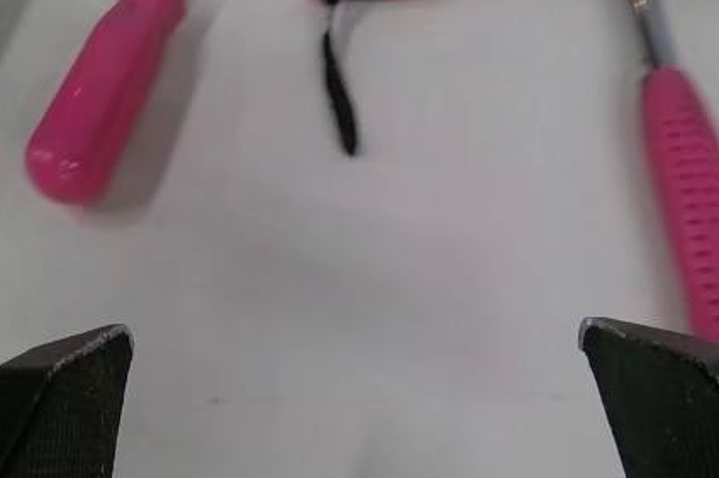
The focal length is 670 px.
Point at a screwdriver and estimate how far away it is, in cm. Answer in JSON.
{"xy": [80, 139], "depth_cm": 17.9}
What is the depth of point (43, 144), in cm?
17.9
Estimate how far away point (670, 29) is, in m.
0.219
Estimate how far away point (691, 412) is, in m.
0.074
